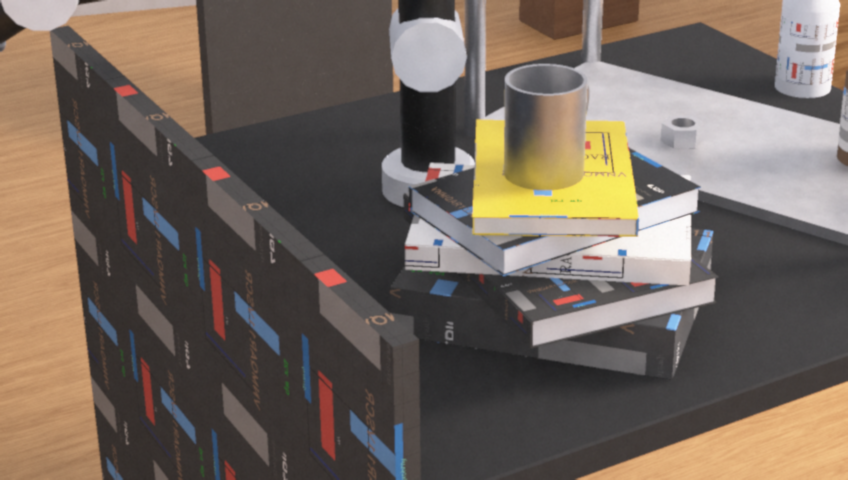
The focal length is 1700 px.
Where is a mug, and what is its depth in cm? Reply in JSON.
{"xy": [545, 126], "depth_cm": 135.3}
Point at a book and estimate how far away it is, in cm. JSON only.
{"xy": [561, 208], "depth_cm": 135.1}
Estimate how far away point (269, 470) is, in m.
1.43
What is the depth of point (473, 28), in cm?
174.8
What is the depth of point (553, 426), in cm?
131.9
